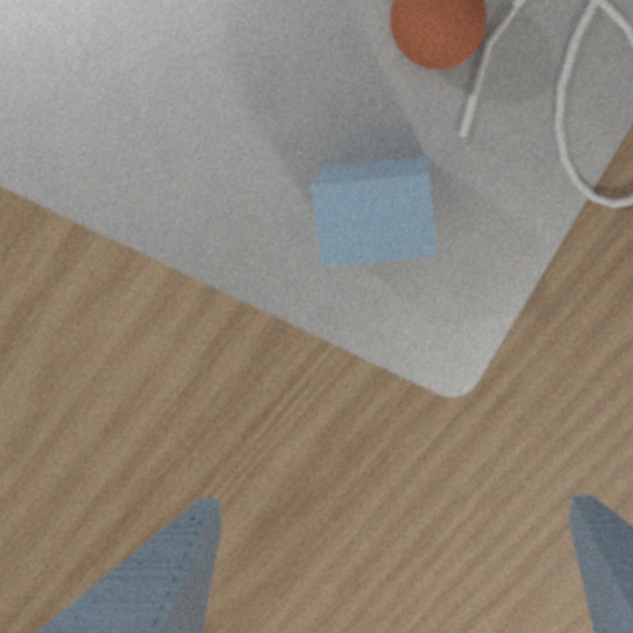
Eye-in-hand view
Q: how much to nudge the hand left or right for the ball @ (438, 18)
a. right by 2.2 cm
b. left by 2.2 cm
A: a
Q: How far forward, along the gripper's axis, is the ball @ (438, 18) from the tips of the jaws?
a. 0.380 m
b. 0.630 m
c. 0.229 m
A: c
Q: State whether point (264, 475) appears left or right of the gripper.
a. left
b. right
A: a
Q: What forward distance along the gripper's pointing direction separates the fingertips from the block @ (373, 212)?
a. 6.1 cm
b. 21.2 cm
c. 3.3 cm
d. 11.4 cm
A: b
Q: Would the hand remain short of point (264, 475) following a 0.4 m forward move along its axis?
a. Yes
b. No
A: b
